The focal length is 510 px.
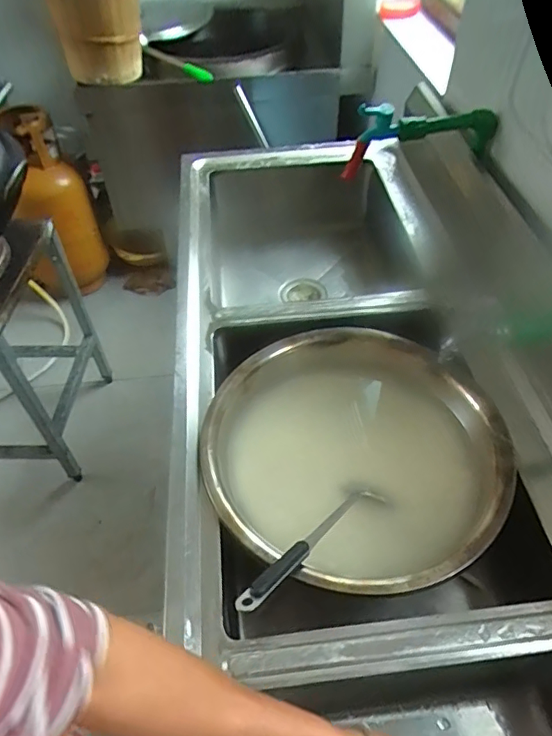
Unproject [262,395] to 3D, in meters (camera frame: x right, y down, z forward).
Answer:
(-0.021, 0.042, 0.778)

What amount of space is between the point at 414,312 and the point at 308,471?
13.68 inches

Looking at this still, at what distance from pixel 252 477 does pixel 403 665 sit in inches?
11.18

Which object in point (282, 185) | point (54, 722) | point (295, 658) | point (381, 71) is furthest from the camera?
point (381, 71)

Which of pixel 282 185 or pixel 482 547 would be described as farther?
pixel 282 185

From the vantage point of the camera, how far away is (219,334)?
2.782 ft

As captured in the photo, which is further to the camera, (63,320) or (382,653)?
(63,320)

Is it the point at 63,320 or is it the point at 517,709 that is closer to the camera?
the point at 517,709

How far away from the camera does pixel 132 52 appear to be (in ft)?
4.861

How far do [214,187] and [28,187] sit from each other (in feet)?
2.665

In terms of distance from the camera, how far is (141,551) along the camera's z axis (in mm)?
1259

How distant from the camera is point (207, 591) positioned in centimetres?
57.8

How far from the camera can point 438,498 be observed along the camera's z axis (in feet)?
2.266

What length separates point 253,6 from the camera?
171.1 centimetres

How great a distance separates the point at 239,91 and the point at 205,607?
1461 mm

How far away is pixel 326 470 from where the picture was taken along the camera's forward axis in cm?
72.4

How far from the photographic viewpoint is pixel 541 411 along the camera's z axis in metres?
0.716

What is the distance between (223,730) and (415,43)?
1505mm

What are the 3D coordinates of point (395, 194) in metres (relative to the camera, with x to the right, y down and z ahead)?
(0.250, -0.364, 1.071)

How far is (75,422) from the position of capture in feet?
4.950

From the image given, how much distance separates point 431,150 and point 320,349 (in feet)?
1.774

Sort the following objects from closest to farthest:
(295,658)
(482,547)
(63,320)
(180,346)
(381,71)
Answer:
(295,658), (482,547), (180,346), (381,71), (63,320)

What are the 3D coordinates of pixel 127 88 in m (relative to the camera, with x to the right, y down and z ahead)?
(-0.442, -0.833, 1.525)
